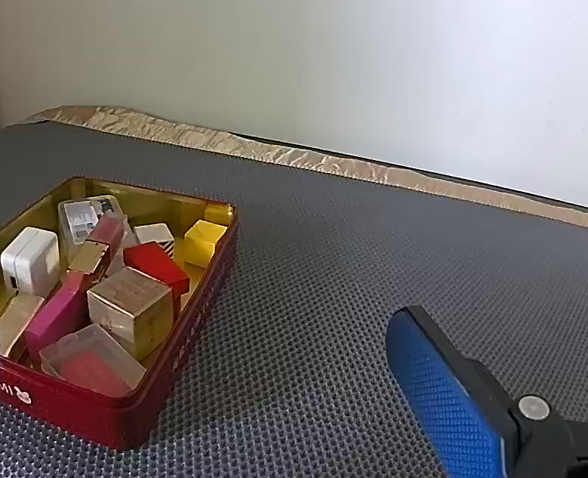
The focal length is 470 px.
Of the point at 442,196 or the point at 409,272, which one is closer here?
the point at 409,272

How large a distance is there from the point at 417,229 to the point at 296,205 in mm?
142

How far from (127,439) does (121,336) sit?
75mm

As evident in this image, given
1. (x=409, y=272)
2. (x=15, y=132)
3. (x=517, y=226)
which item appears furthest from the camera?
(x=15, y=132)

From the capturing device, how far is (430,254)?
1.534ft

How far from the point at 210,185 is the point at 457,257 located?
0.984ft

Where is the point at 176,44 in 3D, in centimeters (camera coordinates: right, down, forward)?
(-18.1, -30.8, 68.2)

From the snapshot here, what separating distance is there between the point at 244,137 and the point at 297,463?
0.560 meters

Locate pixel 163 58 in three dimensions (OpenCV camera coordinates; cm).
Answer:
(-20.8, -29.4, 70.1)

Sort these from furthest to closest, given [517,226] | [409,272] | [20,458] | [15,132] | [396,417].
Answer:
[15,132]
[517,226]
[409,272]
[396,417]
[20,458]

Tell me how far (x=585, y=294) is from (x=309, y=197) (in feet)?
1.106

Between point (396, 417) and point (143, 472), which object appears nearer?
point (143, 472)

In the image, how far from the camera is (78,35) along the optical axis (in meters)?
0.719

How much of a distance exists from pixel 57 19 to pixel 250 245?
0.617 metres

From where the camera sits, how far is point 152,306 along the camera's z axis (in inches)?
11.70

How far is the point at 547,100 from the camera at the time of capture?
575mm

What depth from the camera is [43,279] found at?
319 millimetres

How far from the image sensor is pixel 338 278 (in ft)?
1.380

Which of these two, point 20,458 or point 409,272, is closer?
point 20,458

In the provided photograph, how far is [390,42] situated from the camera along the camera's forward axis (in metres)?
0.599

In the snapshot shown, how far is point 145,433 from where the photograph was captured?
0.832 feet

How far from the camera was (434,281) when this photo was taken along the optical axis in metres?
0.427

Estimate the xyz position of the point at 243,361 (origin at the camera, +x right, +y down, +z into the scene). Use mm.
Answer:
(-33, 87, 324)
